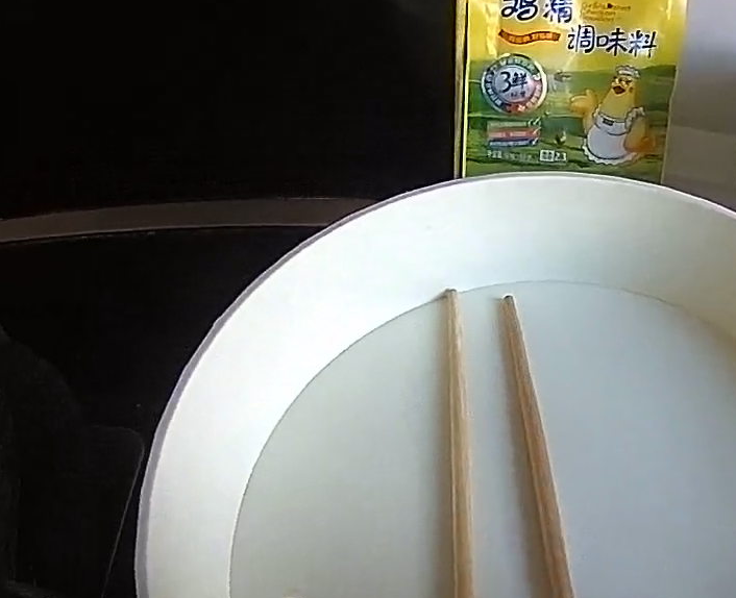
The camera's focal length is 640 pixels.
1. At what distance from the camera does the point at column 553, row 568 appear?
20.0 cm, roughly.
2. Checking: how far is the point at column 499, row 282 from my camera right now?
It's roughly 29.1 cm from the lens.
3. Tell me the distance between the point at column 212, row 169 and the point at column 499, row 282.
I get 19.0 cm.
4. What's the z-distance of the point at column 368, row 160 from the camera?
About 35.2 cm.
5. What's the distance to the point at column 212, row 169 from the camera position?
The point at column 212, row 169 sits about 37.4 cm away.
